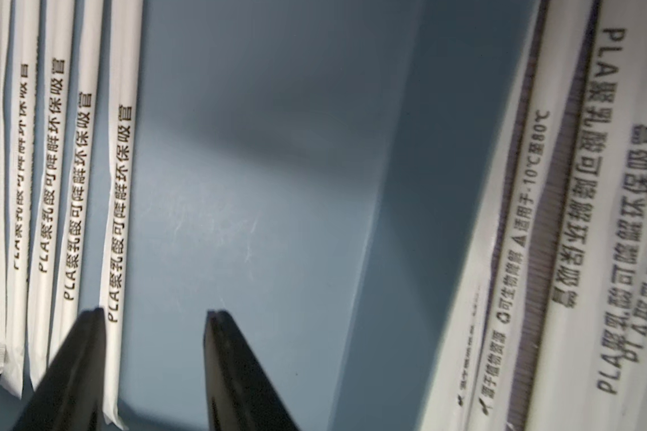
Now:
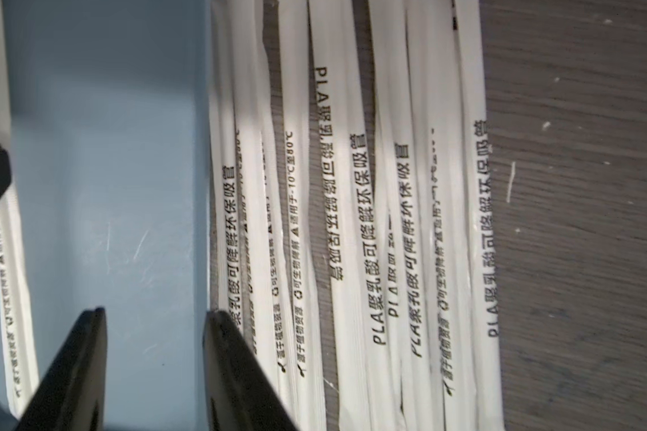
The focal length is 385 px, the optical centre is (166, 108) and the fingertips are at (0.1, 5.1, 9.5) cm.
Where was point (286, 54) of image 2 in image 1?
[561, 6]
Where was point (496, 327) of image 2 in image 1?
out of view
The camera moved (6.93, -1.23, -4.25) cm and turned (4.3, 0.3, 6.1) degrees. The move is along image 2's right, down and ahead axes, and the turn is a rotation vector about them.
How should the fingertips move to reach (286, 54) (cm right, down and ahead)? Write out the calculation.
Match in image 1: (561, 6)
Lens distortion: small
Without the rotation = (561, 6) rotated by (-4.3, -0.3, -6.1) degrees = (538, -3)
Disparity in x = 538 - 286 = 252 px
Pixels from centre = 538 - 166 = 372 px
Depth = (focal length × move right - pixels from centre × move ahead) / disparity = (385 × 6.93 - 372 × (-4.25)) / 252 = (2668.05 - (-1581)) / 252 = 4249.05 / 252 = 16.9 cm
Right of the camera ≈ 5.3 cm
Down from the camera ≈ -2.2 cm
Offset = (right, down, depth) - fingertips = (5.3, -2.2, 16.9) - (0.1, 5.1, 9.5) = (5.2, -7.3, 7.4) cm
Would closing now pinch that exact spot? no
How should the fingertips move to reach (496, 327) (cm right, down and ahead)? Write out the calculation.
Match in image 1: out of view, so can't triangulate
Depth by eye ≈ 16.8 cm
Right of the camera ≈ 14.5 cm
Down from the camera ≈ 9.0 cm
Offset = (right, down, depth) - fingertips = (14.5, 9.0, 16.8) - (0.1, 5.1, 9.5) = (14.4, 3.9, 7.3) cm
Would closing now pinch that exact spot? no
